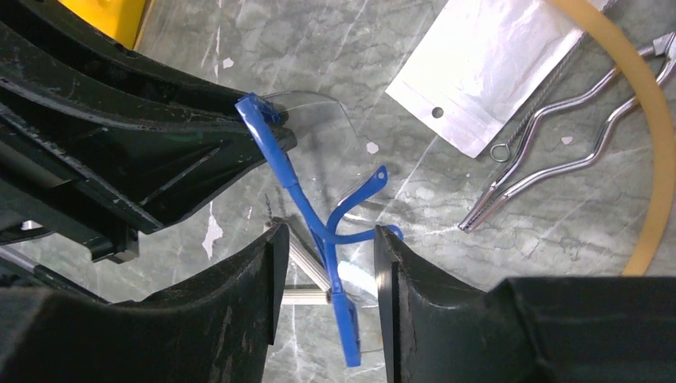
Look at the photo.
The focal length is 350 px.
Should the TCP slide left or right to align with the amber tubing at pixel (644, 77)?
right

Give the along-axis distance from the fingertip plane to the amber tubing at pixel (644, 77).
45 mm

